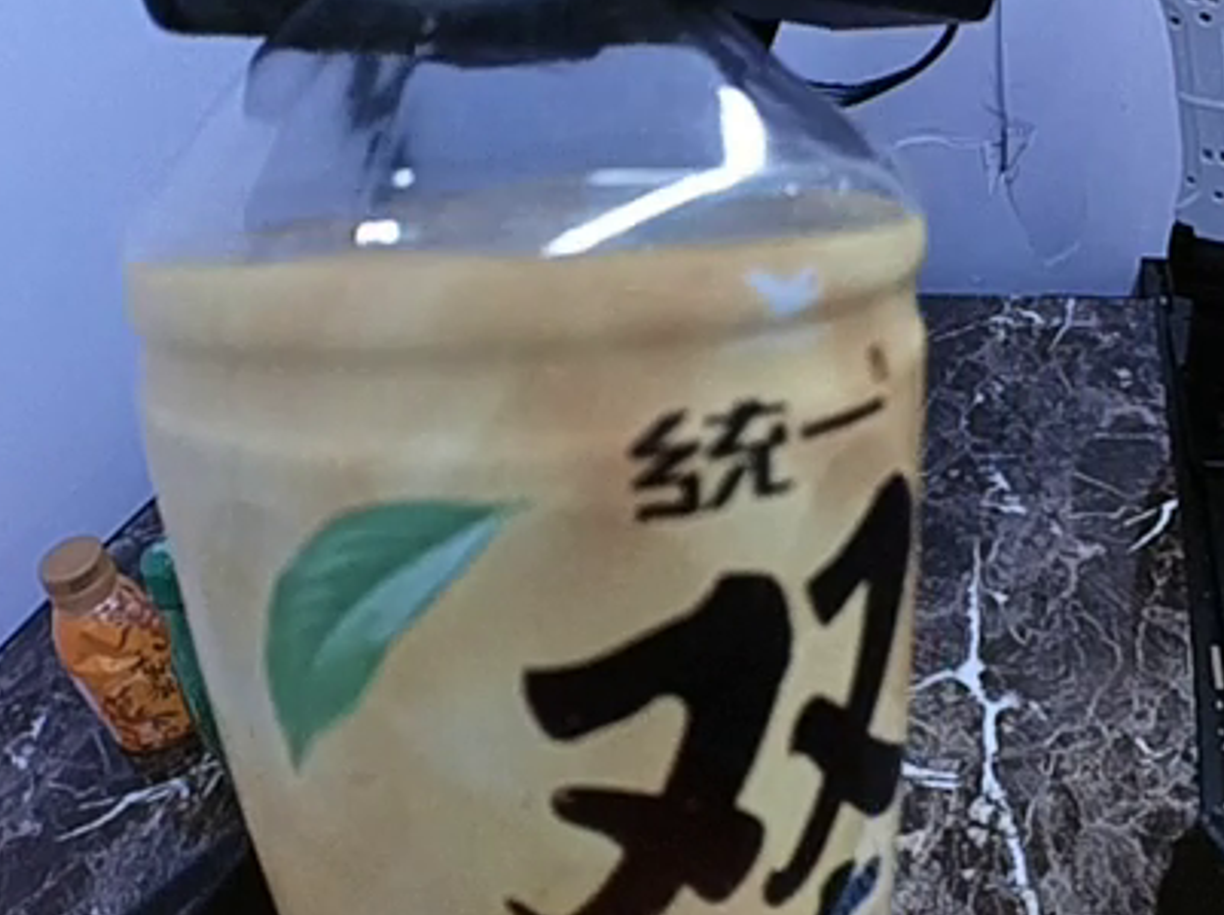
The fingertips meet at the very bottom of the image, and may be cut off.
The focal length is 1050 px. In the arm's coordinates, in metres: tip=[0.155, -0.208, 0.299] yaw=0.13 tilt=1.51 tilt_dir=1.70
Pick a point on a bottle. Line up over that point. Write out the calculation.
Bottle: at (526, 288)
Where the gripper would land: (732, 893)
Offset right in the picture ≈ -0.002 m
Offset up in the picture ≈ -0.010 m (as if seen from straight overhead; perspective puts the point's pixel above the landing spot)
Picture right, in the arm's axes = (cos(yaw), sin(yaw)) = (cos(0.13), sin(0.13)) = (0.992, 0.130)
Picture up, in the arm's axes = (-sin(yaw), cos(yaw)) = (-0.130, 0.992)
Move = offset right × picture right + offset up × picture up = -0.002 × (0.992, 0.130) + (-0.010) × (-0.130, 0.992) = (-0.001, -0.010) m
Target = tip + move = (0.155, -0.208) + (-0.001, -0.010) = (0.154, -0.218) m
Distance to move = √((-0.001)² + (-0.010)²) = 0.010 m
Lined up already (within 0.02 m)? 0.010 < 0.02, so yes
